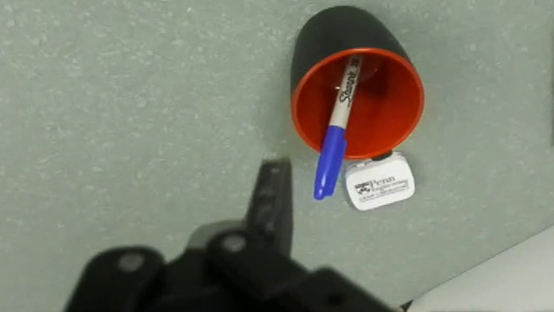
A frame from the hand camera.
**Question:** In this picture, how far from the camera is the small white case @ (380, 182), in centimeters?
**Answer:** Close to 52.6 centimeters.

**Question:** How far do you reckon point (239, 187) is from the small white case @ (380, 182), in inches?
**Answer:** About 5.0 inches.

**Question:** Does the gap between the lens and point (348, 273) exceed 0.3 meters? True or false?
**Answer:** True

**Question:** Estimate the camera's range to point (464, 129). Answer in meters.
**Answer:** It's about 0.510 meters away.

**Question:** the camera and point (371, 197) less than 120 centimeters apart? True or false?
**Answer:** True

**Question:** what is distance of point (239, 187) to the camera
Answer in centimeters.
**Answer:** It's 54.3 centimeters away.

